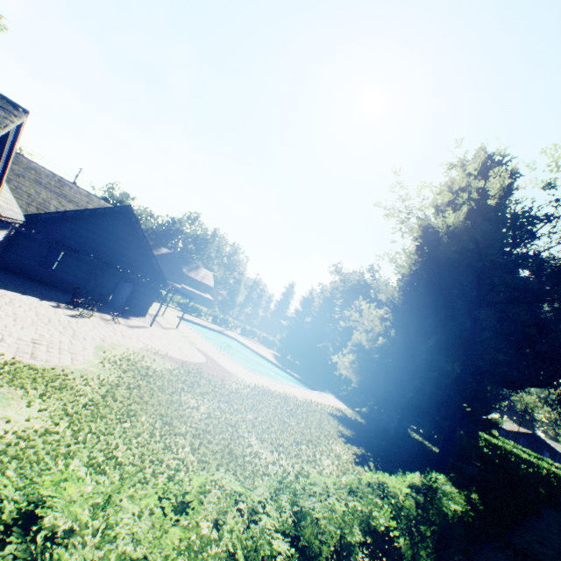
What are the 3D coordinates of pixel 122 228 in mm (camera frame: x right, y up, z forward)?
(-12462, 4108, 22094)

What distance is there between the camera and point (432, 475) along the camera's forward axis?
823 cm

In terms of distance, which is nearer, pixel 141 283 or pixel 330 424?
pixel 330 424

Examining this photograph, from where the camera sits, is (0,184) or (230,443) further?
(230,443)

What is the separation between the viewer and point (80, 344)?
11.5 m

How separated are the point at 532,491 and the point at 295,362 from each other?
3229 centimetres

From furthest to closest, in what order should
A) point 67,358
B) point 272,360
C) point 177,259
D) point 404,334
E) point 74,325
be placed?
point 177,259
point 272,360
point 404,334
point 74,325
point 67,358

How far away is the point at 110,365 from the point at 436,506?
11.1 metres

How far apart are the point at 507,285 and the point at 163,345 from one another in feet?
66.9

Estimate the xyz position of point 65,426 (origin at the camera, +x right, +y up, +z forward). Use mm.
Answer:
(-4795, -3252, 6250)

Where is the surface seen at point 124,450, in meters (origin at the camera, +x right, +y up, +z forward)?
(-3.47, -3.77, 6.23)

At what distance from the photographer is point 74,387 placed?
793 centimetres

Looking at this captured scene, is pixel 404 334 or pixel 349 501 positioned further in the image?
pixel 404 334

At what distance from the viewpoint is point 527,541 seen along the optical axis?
12.1m

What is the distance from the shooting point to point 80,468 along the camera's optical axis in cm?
520

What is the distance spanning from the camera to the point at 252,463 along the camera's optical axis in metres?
8.23

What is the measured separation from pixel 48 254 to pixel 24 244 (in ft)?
16.7

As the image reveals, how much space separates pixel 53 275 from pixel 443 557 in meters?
25.0

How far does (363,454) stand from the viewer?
13.6 meters

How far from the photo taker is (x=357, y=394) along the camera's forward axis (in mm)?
21266

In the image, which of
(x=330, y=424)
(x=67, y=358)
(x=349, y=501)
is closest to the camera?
(x=349, y=501)

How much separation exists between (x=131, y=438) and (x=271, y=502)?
4.66 m

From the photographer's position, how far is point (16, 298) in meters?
13.6
